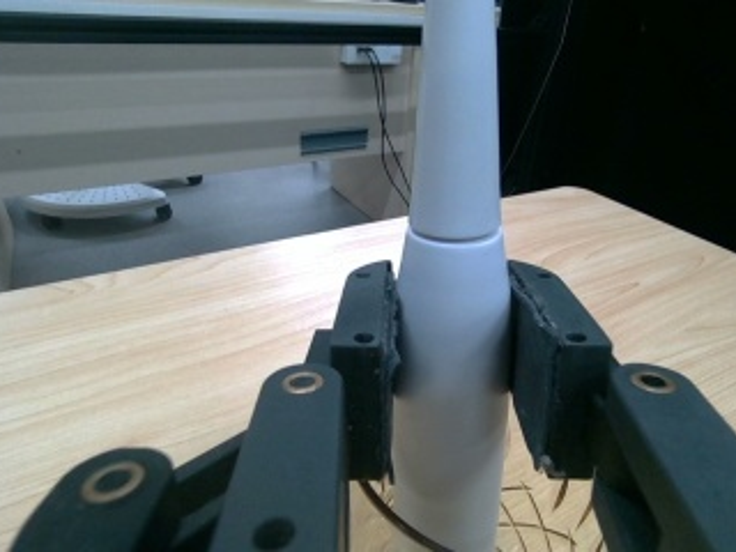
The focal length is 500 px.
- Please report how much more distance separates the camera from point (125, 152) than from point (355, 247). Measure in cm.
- 79.2 cm
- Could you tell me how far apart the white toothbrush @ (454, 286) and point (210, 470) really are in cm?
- 4.9 cm
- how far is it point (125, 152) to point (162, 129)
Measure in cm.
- 10.0 cm
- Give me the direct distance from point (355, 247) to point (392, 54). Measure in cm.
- 112.2 cm
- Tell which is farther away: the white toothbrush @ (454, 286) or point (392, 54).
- Point (392, 54)
